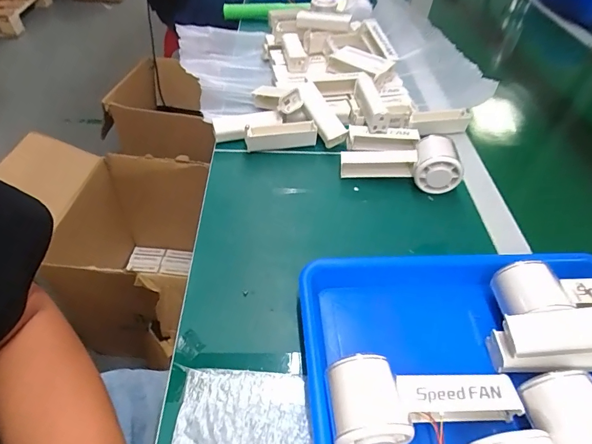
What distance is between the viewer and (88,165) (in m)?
1.014

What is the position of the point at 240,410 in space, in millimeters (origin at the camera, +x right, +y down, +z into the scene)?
(-47, 158, 322)

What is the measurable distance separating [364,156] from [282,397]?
1.057ft

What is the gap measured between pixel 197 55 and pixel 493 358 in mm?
684

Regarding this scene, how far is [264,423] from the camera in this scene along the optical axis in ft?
1.041

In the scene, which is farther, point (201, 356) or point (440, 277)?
point (440, 277)

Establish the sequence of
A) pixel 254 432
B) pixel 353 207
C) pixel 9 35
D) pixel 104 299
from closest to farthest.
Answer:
pixel 254 432 → pixel 353 207 → pixel 104 299 → pixel 9 35

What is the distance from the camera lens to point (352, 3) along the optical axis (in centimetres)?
85.5

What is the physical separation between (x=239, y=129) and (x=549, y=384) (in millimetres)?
461

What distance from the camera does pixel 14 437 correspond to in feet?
0.861

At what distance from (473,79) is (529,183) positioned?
2.001 ft

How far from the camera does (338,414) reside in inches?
11.92

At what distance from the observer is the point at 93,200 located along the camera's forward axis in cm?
109.5

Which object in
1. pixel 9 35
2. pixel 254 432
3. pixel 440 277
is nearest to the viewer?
pixel 254 432

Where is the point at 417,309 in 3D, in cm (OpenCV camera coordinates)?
(13.4, 9.6, 43.0)

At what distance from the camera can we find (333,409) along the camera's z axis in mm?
305

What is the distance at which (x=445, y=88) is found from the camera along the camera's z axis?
2.288ft

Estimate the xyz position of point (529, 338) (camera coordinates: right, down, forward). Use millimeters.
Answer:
(191, 96, 323)

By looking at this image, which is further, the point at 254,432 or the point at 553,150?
the point at 553,150

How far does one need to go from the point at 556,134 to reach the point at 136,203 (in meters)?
1.182

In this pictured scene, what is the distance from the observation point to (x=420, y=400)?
0.303 m

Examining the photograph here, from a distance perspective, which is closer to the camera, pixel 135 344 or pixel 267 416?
pixel 267 416

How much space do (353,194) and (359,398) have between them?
0.910 ft
